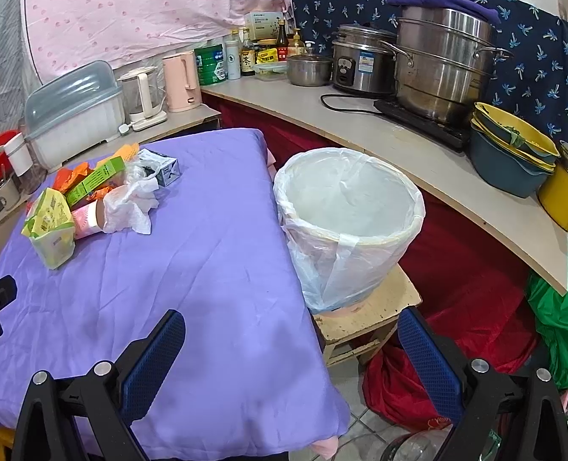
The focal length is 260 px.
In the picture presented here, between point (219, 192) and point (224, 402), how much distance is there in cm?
34.5

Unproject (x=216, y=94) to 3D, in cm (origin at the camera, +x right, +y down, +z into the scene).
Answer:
(-26.5, -52.6, 89.8)

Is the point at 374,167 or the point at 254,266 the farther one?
the point at 374,167

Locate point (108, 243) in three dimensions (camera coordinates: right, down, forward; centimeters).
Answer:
(-29.1, 2.0, 36.7)

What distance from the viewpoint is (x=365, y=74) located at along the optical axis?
0.736 meters

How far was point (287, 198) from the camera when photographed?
1.382 ft

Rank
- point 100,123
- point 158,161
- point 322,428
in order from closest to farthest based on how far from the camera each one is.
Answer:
point 322,428
point 158,161
point 100,123

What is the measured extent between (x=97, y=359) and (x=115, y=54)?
1091 millimetres

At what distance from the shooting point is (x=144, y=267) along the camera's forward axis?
0.339 metres

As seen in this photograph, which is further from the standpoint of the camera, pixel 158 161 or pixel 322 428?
pixel 158 161

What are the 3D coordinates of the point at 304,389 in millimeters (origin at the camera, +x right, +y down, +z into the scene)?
(20, 162, 235)

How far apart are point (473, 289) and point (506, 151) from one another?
0.326 metres

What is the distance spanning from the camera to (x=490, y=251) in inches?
16.80

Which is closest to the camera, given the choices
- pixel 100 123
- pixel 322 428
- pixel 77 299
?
pixel 322 428

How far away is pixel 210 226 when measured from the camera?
400 mm

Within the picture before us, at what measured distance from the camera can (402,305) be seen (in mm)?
544

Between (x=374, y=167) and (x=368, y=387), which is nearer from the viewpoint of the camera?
(x=374, y=167)

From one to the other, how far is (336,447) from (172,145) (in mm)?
713

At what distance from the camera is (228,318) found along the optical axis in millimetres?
290

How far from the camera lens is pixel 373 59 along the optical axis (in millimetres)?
693

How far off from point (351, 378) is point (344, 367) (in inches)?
2.08

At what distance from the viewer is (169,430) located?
0.622 feet

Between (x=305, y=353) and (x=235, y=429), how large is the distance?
11.3 centimetres
